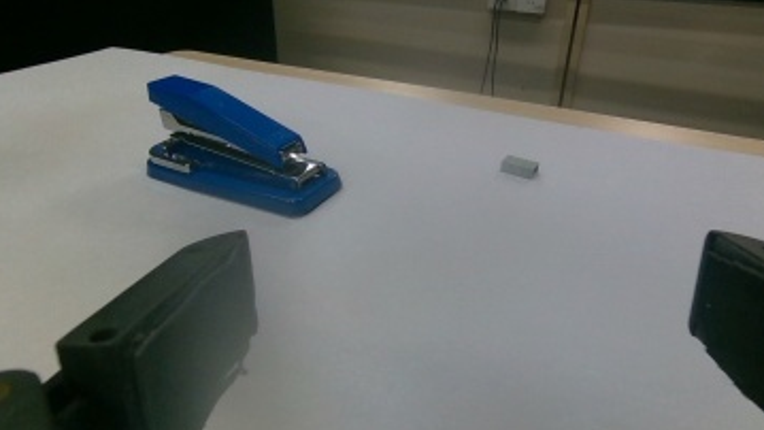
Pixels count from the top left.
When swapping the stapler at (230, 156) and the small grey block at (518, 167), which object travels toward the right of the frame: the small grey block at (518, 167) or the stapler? the stapler
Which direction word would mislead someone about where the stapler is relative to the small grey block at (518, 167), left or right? right
